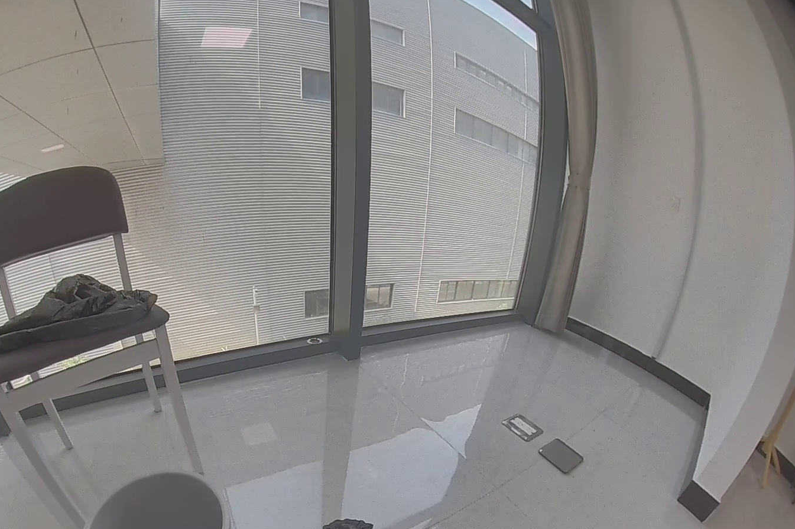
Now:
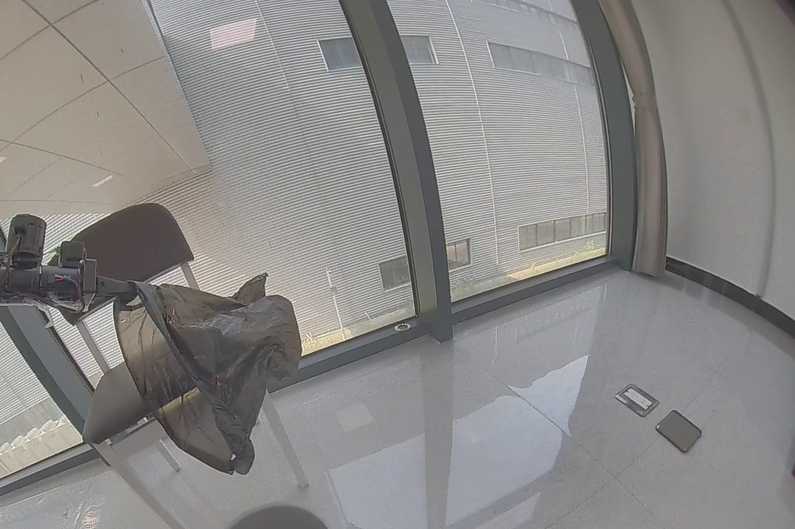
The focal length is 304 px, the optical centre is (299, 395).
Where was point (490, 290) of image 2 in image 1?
[400, 322]
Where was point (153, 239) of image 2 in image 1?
[93, 202]
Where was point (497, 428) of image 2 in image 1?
[392, 438]
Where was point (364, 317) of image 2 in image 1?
[281, 328]
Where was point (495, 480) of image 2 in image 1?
[385, 482]
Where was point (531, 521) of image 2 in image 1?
[418, 519]
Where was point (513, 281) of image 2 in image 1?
[424, 318]
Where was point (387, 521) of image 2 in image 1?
[279, 511]
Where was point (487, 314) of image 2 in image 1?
[395, 345]
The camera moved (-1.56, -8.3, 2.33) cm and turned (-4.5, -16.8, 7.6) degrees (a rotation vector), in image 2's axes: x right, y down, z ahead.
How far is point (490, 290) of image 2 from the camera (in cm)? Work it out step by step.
In image 1: (400, 322)
Lens distortion: too large to triangulate
Depth ≈ 126.8 cm
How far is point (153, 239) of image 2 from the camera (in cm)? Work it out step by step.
In image 1: (93, 202)
Lens distortion: too large to triangulate
Depth ≈ 71.0 cm
